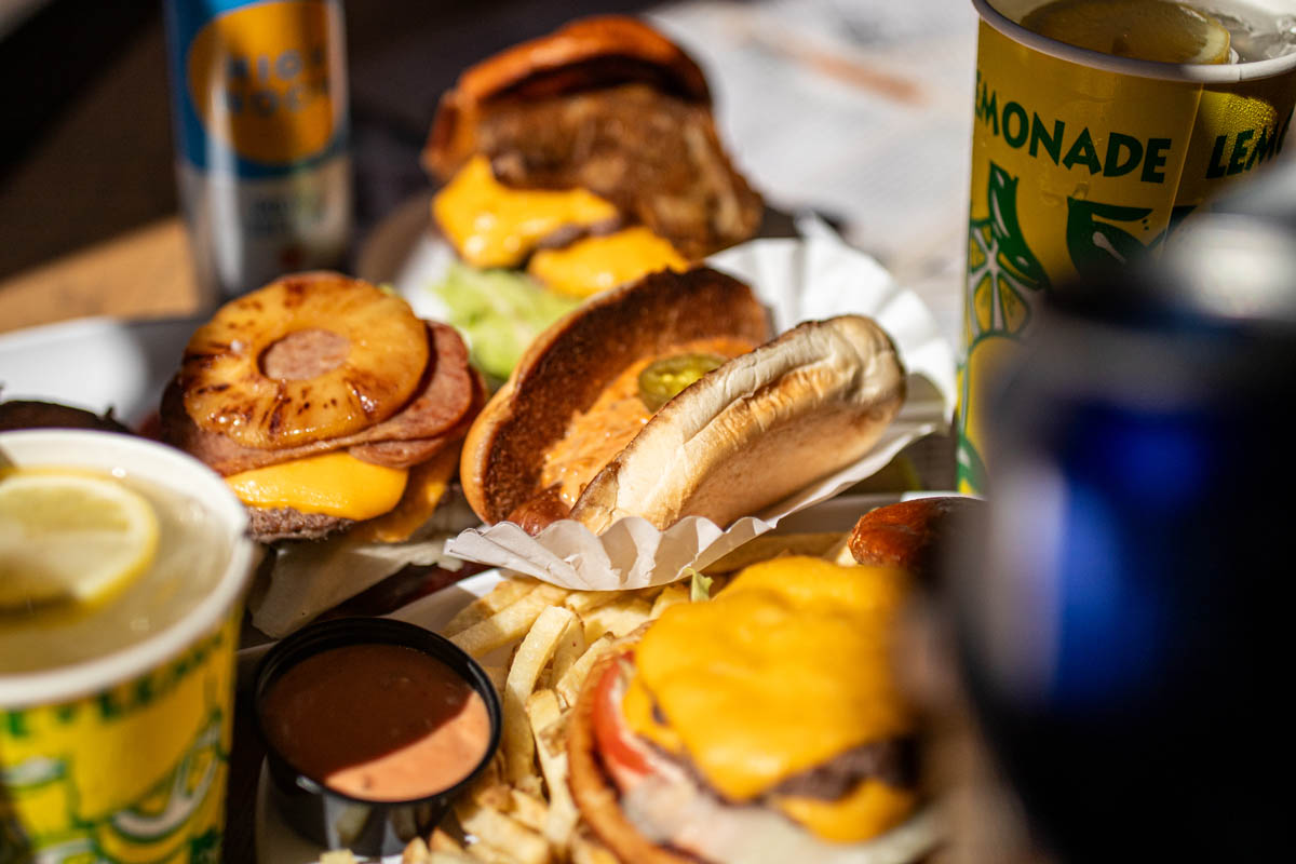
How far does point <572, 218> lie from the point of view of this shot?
around 74.5 cm
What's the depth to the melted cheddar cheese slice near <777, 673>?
around 42.4 cm
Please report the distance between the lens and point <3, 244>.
around 77.5 cm
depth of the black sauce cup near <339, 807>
around 45.3 cm
